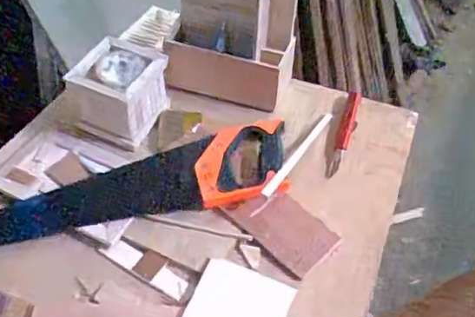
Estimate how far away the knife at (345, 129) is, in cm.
86.5
